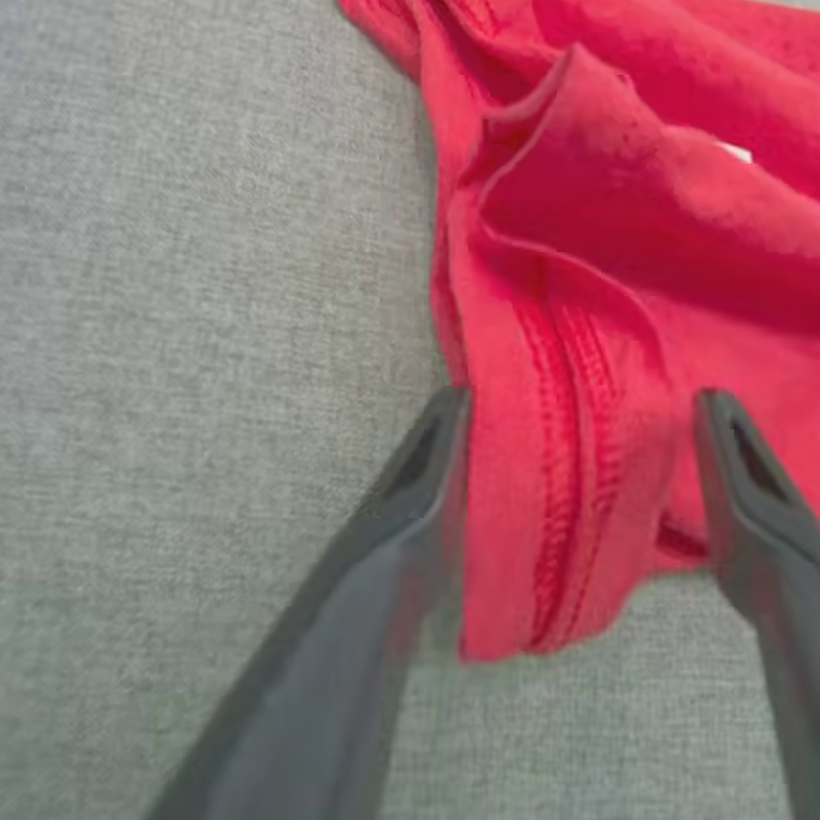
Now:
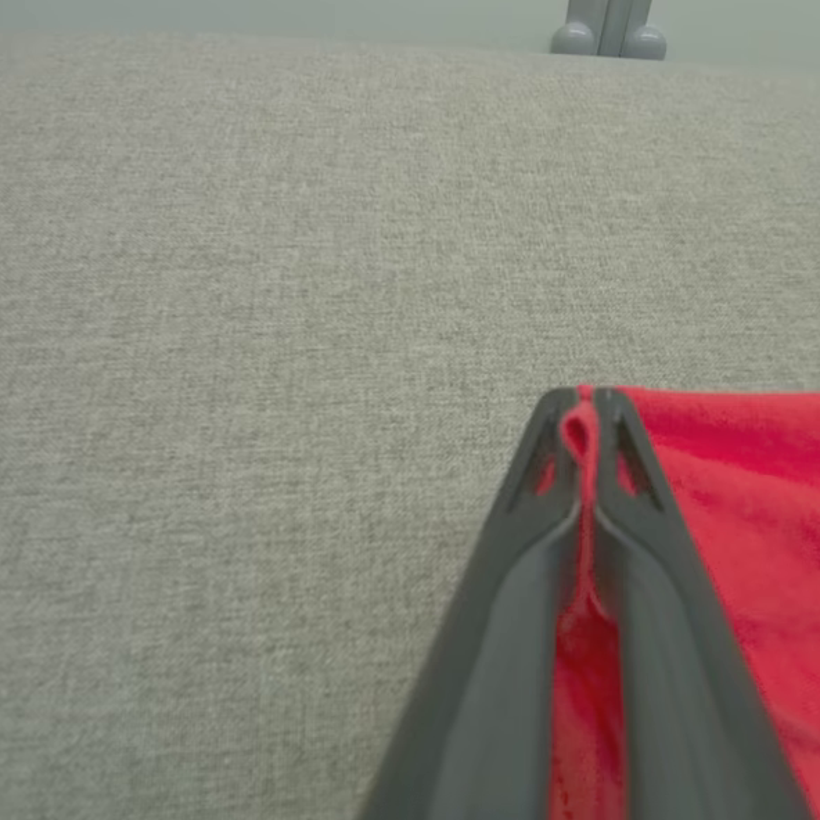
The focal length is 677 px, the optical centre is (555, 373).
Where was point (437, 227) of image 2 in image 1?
out of view
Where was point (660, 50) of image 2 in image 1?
out of view
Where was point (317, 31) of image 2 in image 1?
out of view
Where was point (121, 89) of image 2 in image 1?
out of view
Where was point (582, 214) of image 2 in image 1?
out of view
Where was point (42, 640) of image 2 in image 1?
out of view
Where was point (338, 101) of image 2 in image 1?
out of view
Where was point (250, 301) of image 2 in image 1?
out of view
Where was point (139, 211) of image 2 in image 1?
out of view
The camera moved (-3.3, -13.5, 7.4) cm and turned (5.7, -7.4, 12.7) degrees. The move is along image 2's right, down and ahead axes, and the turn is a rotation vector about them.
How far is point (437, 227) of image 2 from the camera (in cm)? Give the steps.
Match in image 1: out of view, so can't triangulate
Depth ~ 19.6 cm
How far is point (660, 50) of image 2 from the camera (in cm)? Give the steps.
Match in image 1: out of view, so can't triangulate
Depth ~ 63.4 cm
